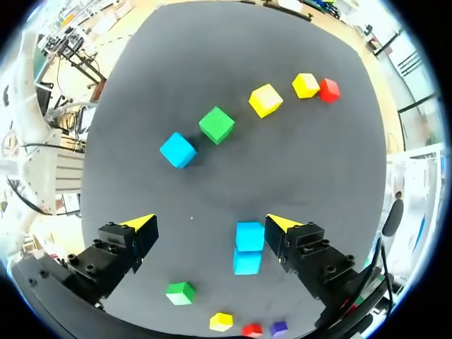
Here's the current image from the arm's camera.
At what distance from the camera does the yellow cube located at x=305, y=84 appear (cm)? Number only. 16.7
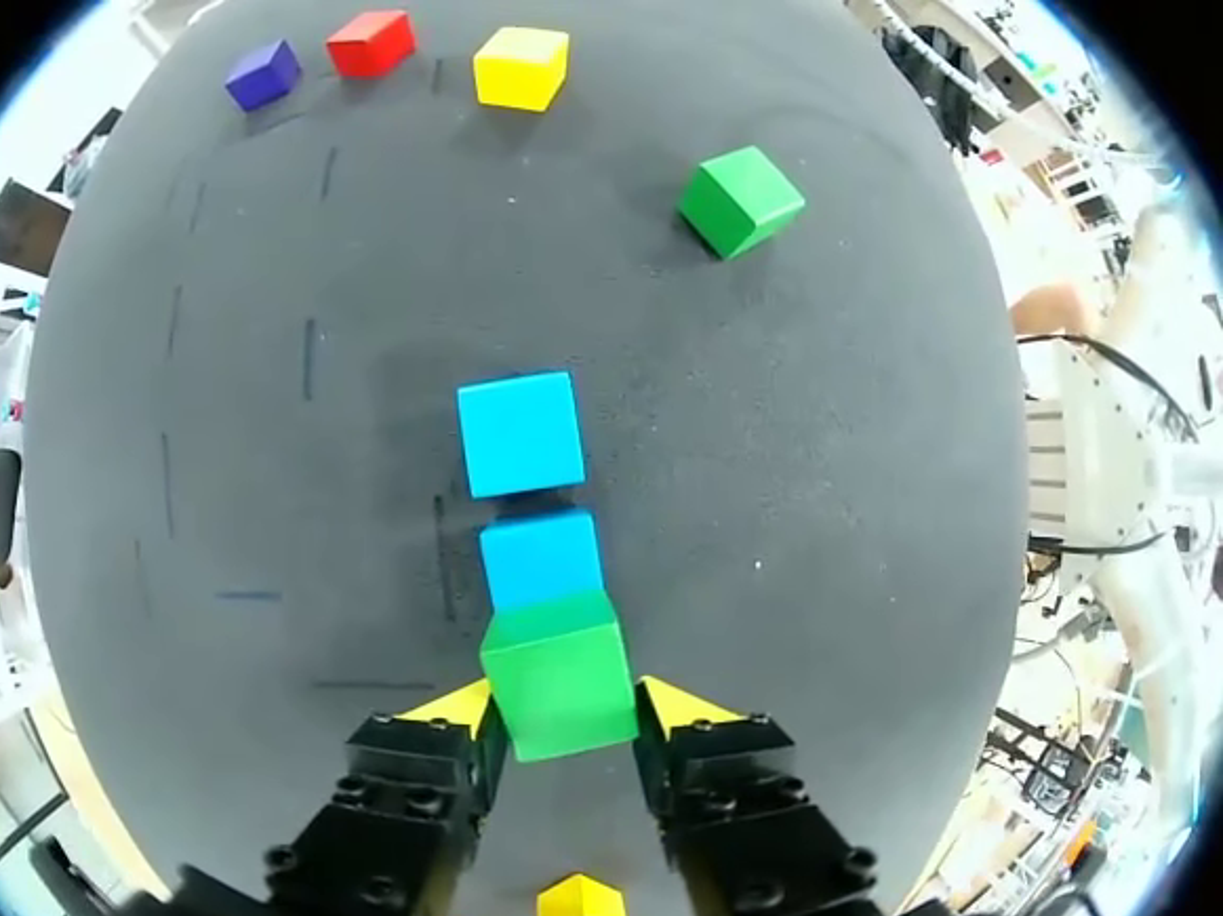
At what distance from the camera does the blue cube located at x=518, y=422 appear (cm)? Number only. 11.3
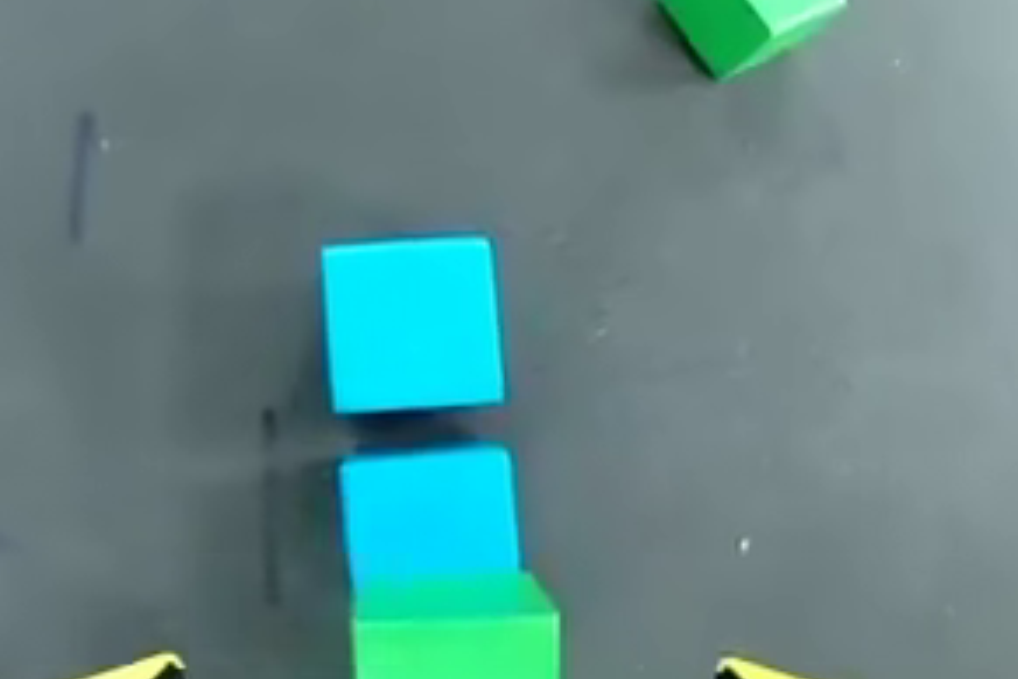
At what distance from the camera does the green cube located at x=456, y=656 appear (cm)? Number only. 10.0
